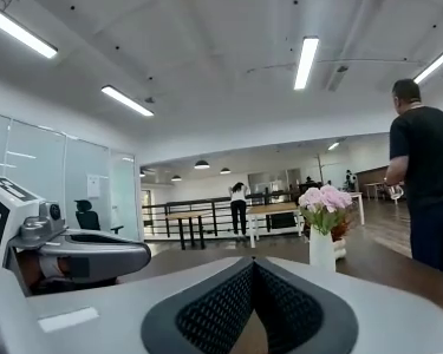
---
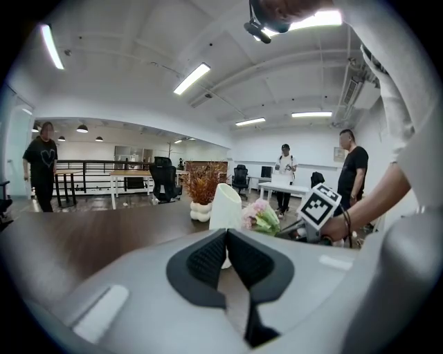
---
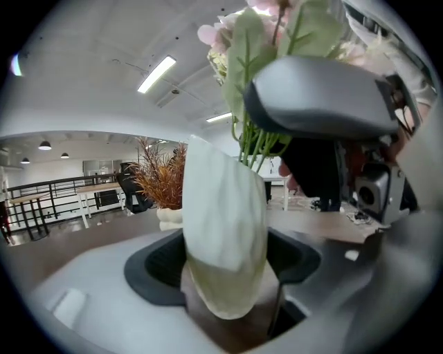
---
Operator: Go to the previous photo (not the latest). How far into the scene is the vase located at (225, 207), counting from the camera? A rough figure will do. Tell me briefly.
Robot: 0.2 meters from the camera.
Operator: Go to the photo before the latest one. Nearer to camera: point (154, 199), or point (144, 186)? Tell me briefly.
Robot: It looks like point (154, 199) is nearer.
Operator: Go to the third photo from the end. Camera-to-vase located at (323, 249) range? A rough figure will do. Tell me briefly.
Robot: Close to 0.4 meters.
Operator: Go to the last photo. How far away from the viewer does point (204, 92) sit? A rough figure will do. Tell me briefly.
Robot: About 2.7 meters from the camera.
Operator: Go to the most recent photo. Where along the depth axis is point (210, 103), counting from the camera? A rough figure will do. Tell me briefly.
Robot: It's 3.4 meters away.
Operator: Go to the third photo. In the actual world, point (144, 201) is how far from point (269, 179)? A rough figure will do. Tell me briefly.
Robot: About 2.0 meters, straight-line.
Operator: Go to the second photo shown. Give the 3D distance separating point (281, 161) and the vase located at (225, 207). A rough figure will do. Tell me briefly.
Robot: About 2.4 meters, straight-line.
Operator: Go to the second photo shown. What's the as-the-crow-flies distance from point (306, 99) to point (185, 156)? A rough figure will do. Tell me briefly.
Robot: My estimate is 6.0 meters.
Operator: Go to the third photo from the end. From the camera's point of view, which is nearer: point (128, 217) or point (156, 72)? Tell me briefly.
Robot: Point (156, 72) is closer.
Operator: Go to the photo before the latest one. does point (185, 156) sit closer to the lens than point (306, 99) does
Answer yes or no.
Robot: no
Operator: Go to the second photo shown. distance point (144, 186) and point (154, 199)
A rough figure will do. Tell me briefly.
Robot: Roughly 1.9 meters.
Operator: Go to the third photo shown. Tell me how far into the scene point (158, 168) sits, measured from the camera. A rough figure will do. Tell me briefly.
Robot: Point (158, 168) sits about 0.2 meters away.
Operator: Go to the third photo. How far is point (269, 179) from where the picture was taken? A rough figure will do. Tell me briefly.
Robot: The camera is 1.6 meters from point (269, 179).
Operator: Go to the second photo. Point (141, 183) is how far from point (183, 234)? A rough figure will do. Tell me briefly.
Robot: Around 4.2 meters.
